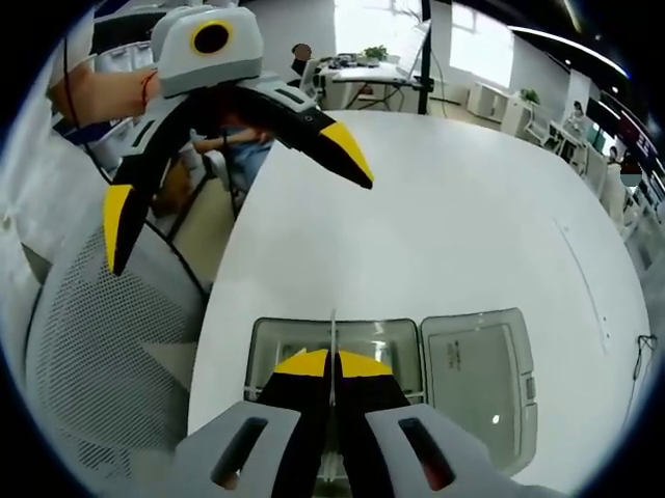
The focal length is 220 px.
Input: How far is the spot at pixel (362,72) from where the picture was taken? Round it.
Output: Depth: 59 cm.
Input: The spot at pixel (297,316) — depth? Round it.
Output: Close to 19 cm.
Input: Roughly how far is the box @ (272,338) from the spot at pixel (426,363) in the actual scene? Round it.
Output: Looks like 11 cm.
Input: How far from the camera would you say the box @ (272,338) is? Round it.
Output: Roughly 14 cm from the viewpoint.
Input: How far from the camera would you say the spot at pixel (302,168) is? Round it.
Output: Estimated at 34 cm.
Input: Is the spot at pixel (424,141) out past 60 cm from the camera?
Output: no
